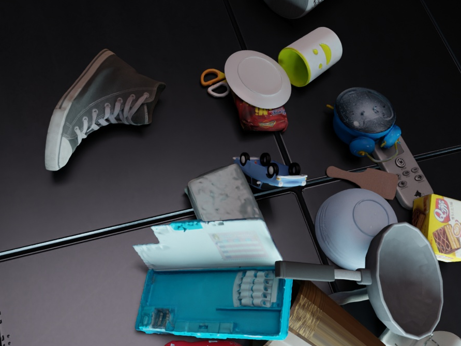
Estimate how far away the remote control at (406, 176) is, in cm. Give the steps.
Edge pixels: (377, 144), (411, 208)
Actual size across the view ≈ 14.2 cm
Apparent size = √((411 − 377)² + (208 − 144)²) = 72 px
Focal length ≈ 470 px
Depth = focal length × actual size ÷ apparent size = 470 × 14.2 ÷ 72 = 92.7 cm
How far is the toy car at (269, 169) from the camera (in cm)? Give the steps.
Edge pixels: (233, 158), (306, 184)
Actual size across the view ≈ 12.7 cm
Apparent size = √((306 − 233)² + (184 − 158)²) = 77 px
Depth = focal length × actual size ÷ apparent size = 470 × 12.7 ÷ 77 = 77.5 cm
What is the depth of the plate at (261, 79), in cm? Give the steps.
Edge pixels: (226, 80), (289, 80)
Actual size across the view ≈ 11.8 cm
Apparent size = 289 − 226 = 63 px
Depth = focal length × actual size ÷ apparent size = 470 × 11.8 ÷ 63 = 88.0 cm
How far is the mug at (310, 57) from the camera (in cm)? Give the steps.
Edge pixels: (286, 72), (339, 39)
Actual size across the view ≈ 12.5 cm
Apparent size = √((339 − 286)² + (72 − 39)²) = 62 px
Depth = focal length × actual size ÷ apparent size = 470 × 12.5 ÷ 62 = 94.8 cm
